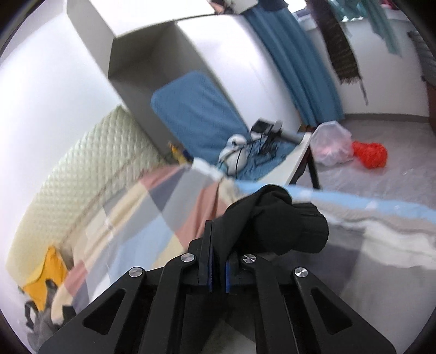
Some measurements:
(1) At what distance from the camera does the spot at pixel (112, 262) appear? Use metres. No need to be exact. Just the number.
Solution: 0.40
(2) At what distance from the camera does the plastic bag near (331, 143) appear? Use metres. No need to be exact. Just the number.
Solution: 0.91
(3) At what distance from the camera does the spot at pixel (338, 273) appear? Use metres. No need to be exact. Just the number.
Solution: 0.13
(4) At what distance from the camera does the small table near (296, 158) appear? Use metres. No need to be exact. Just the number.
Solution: 0.58
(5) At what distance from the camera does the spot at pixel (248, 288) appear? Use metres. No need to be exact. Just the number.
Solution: 0.06
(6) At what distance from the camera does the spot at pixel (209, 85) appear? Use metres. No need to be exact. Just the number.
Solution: 0.77
